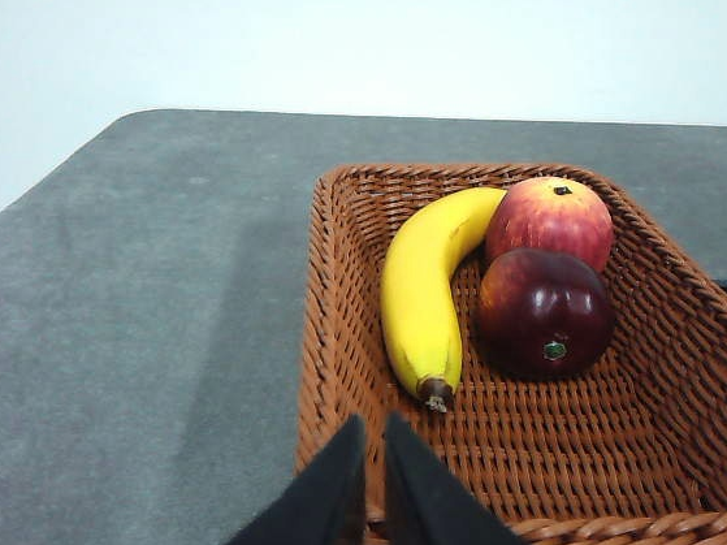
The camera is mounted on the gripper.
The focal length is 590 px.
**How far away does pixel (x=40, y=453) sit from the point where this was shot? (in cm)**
26.0cm.

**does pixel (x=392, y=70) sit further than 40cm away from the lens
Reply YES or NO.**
YES.

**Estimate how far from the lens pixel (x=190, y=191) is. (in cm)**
50.5cm.

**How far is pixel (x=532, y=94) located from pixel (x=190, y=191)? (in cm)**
41.8cm.

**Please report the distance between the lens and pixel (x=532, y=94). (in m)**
0.697m.

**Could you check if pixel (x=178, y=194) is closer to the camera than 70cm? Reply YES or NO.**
YES.

